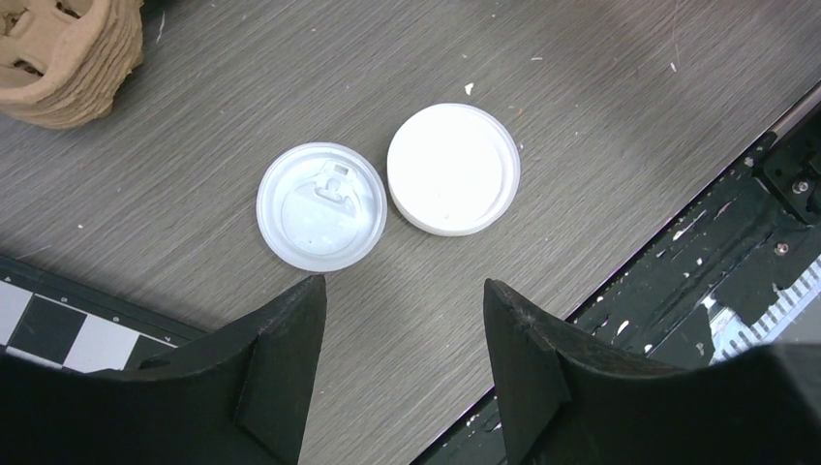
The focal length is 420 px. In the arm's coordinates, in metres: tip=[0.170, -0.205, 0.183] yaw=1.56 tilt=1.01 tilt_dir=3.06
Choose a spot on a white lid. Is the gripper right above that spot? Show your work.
White lid: at (320, 198)
Going straight down, the gripper lands at: (380, 287)
Offset right in the image ≈ -0.046 m
Offset up in the image ≈ 0.066 m
Image right, in the arm's axes = (cos(yaw), sin(yaw)) = (cos(1.56), sin(1.56)) = (0.011, 1.000)
Image up, in the arm's axes = (-sin(yaw), cos(yaw)) = (-1.000, 0.011)
Move = offset right * image right + offset up * image up = -0.046 * (0.011, 1.000) + 0.066 * (-1.000, 0.011) = (-0.067, -0.045) m
Goal = tip + move = (0.170, -0.205) + (-0.067, -0.045) = (0.103, -0.250) m
Length of the move = sqrt((-0.067)^2 + (-0.045)^2) = 0.081 m
Lined up (within 0.02 m)? 0.081 >= 0.02, so no
